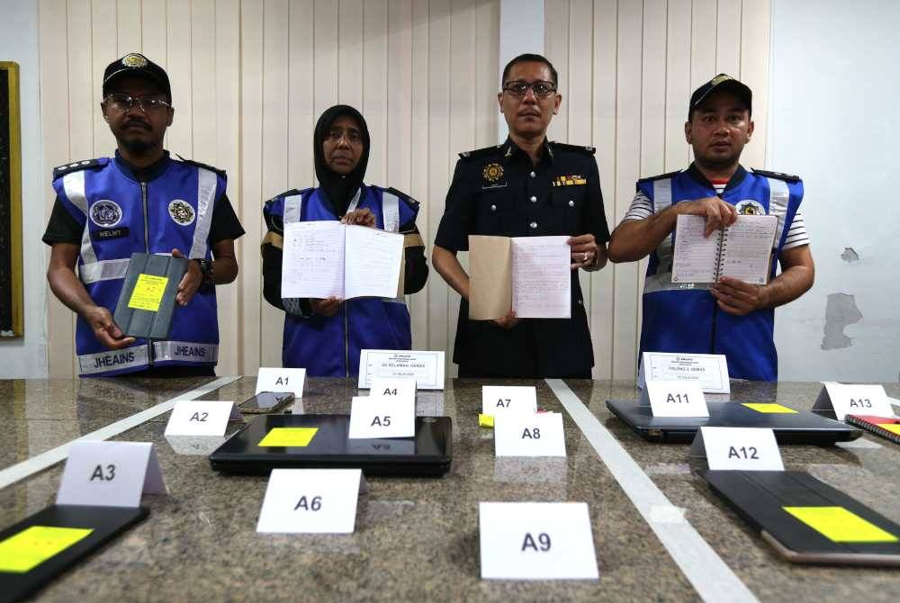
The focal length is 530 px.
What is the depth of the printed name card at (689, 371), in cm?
126.8
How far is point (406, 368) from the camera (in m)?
1.338
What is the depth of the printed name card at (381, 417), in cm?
80.9
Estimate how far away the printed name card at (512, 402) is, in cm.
104.7
